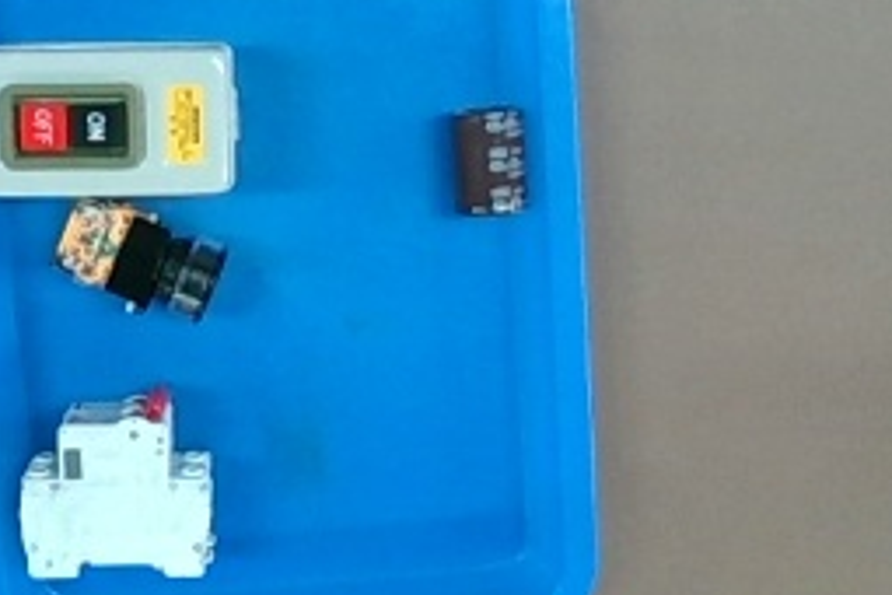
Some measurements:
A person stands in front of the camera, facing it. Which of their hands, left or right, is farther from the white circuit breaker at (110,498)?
left
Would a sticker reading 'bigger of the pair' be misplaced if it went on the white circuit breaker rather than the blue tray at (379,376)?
yes
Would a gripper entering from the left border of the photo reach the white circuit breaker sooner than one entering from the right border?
yes
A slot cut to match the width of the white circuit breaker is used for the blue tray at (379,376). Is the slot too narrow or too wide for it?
too narrow
